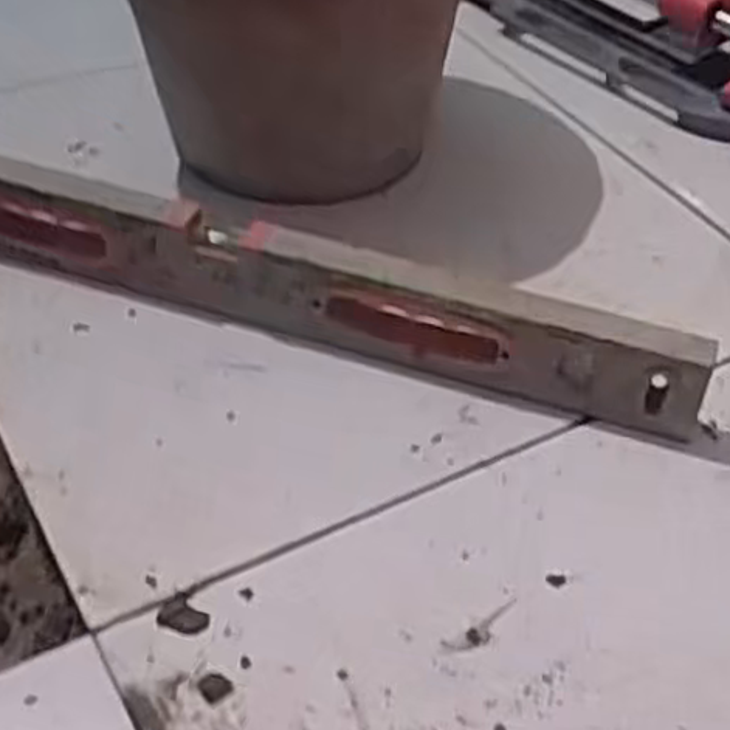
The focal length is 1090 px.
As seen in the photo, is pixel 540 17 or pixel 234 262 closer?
pixel 234 262

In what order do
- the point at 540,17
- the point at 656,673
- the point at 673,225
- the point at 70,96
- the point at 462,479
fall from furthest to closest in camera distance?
the point at 540,17
the point at 70,96
the point at 673,225
the point at 462,479
the point at 656,673

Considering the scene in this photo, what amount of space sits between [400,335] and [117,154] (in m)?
0.322

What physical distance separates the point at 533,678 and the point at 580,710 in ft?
0.083

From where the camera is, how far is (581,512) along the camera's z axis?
56.8 cm

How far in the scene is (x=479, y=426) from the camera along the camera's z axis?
2.023 feet

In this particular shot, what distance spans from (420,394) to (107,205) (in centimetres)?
21.9

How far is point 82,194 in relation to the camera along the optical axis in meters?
0.669

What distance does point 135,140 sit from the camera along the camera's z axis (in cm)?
84.3

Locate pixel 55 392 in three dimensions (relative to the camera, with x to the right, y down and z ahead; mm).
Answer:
(-172, 15, 622)

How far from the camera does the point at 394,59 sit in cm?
68.4

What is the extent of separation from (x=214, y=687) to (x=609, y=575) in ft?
0.645

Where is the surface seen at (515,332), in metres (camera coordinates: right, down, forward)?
(0.084, -0.018, 0.608)

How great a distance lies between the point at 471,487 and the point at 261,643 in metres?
0.142

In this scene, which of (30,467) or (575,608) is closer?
(575,608)

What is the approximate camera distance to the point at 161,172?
2.736ft

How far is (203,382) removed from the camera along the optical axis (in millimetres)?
638

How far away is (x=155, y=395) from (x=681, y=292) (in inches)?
13.68

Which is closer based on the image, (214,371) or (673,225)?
(214,371)

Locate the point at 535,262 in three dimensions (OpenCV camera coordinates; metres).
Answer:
(0.123, -0.074, 0.782)

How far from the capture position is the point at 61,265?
69.9 cm

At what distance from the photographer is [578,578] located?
0.536 metres

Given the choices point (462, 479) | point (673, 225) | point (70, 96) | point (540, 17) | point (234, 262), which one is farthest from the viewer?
point (540, 17)
